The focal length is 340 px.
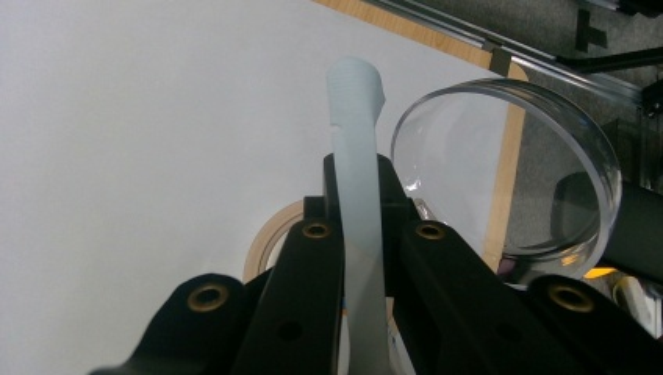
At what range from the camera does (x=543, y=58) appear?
113.7 centimetres

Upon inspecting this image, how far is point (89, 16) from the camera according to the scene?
27.3 cm

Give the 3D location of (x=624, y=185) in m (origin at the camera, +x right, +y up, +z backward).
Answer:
(0.305, 0.003, -0.351)

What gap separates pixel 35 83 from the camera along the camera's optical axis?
0.826 feet

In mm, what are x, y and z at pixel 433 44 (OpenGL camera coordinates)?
(99, 139, -328)

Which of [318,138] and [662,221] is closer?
[318,138]

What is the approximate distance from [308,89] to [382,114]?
66 millimetres

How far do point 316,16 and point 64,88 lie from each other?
0.211m

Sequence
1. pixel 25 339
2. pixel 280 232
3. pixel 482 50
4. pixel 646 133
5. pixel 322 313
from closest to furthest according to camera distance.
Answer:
pixel 322 313 < pixel 280 232 < pixel 25 339 < pixel 482 50 < pixel 646 133

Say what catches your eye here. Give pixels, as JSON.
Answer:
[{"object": "beige ring", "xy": [268, 238]}, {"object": "clear round glass dish", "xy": [507, 157]}]

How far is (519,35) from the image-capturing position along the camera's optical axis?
1.159 meters

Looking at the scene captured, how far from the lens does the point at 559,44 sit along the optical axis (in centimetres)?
117.9

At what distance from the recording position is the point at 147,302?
0.226 metres

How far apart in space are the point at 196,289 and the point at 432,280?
0.044 meters

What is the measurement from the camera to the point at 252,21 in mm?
295

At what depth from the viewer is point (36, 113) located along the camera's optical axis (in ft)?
0.809

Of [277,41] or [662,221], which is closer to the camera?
[277,41]

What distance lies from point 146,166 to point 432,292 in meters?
0.245
